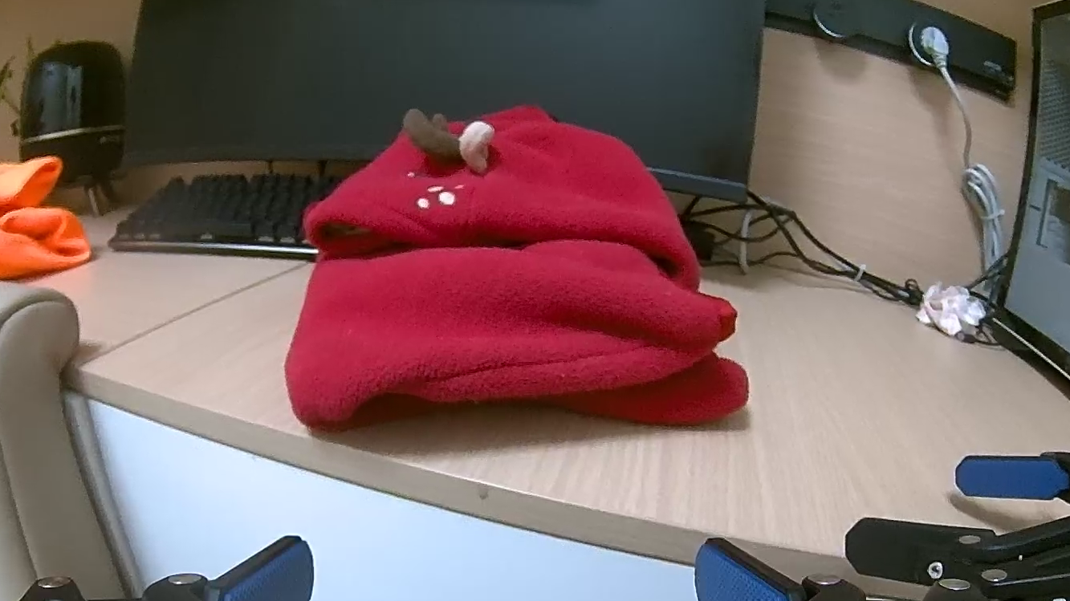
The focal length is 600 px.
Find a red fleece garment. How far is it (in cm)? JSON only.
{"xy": [547, 278], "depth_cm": 25.1}
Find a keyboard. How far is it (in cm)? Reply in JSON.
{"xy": [212, 213], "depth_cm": 52.6}
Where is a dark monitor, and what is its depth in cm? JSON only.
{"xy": [315, 2], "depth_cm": 49.4}
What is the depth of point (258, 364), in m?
0.306
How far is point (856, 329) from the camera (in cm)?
46.5
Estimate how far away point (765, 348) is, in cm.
39.8
